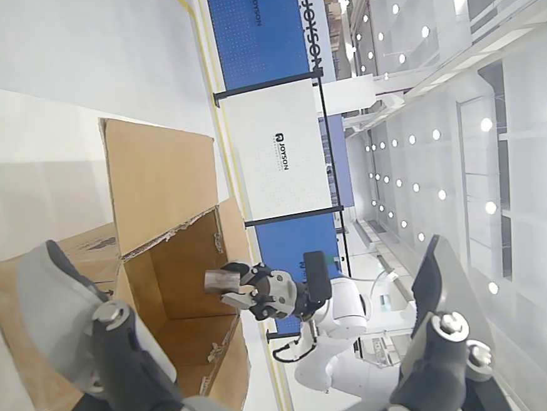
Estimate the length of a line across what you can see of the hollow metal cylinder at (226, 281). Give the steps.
Physical span: about 5.3 cm
Edges: (204, 281), (240, 281)
Apparent span = 240 - 204 = 36 px
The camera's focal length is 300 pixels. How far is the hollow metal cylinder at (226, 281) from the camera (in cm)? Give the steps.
Distance from the camera = focal length * physical span / apparent span = 300 * 5.3 / 36 = 44.2 cm
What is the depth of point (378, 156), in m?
7.787
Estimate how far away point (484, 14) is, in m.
4.014
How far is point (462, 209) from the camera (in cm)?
558.7
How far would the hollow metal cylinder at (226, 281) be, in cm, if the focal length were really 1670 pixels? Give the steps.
Distance from the camera = focal length * physical span / apparent span = 1670 * 5.3 / 36 = 245.9 cm
